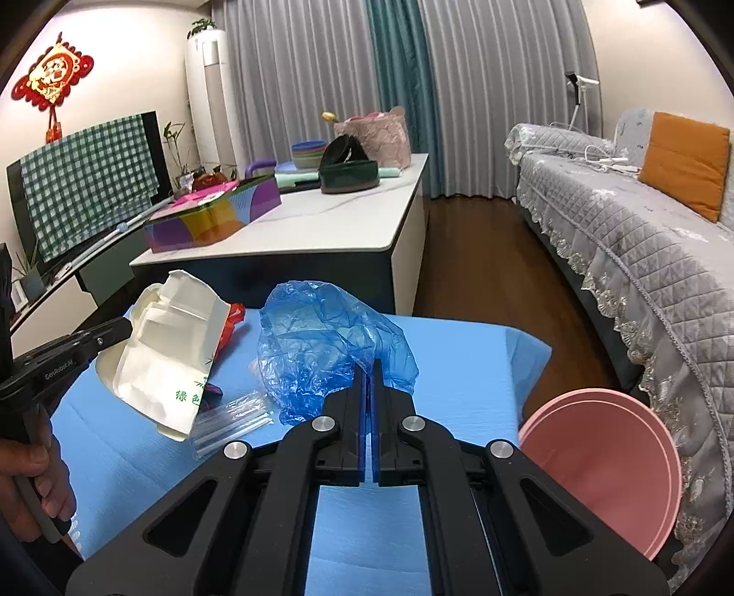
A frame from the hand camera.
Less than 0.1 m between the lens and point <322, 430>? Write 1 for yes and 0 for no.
1
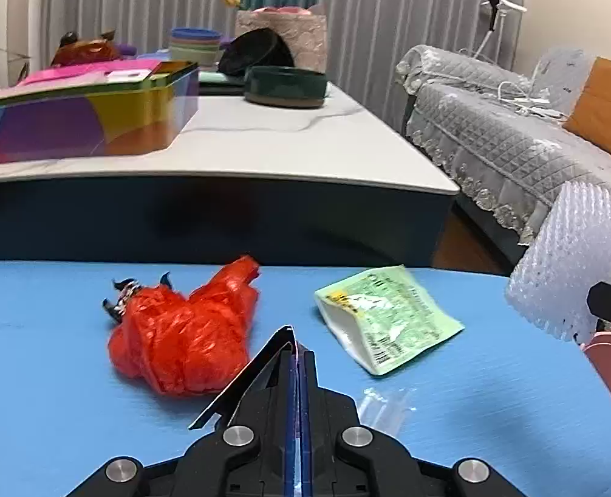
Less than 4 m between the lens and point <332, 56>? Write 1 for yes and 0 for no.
1
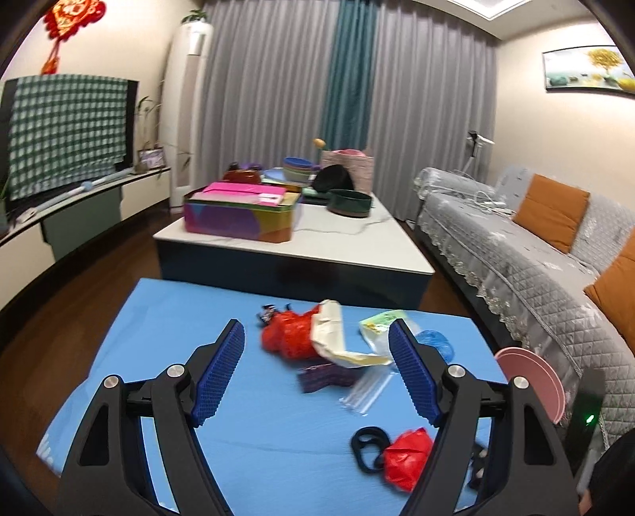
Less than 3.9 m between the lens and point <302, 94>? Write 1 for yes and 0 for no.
1
